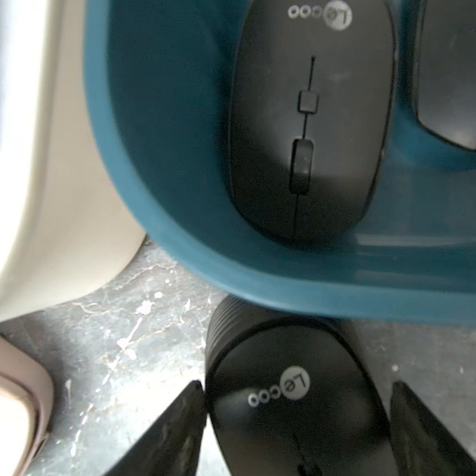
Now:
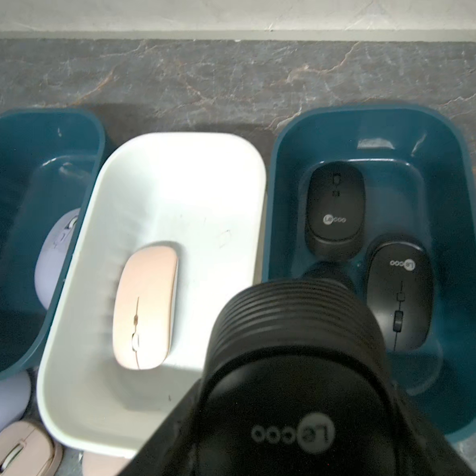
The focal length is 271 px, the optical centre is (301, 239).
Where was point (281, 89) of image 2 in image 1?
out of view
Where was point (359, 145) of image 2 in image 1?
out of view
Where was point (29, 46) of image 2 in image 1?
out of view
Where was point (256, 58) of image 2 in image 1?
out of view
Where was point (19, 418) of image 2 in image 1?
out of view
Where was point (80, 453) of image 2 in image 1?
out of view
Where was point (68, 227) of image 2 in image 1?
out of view
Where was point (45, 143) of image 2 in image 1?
out of view
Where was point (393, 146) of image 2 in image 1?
out of view
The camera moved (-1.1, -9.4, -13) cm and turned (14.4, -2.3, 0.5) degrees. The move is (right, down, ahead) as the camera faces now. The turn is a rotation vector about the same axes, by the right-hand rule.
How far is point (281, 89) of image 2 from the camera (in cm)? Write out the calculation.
In image 1: out of view, so can't triangulate
Depth by eye ~ 33.8 cm
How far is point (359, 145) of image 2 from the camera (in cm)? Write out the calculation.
In image 1: out of view, so can't triangulate
Depth by eye ~ 28.0 cm
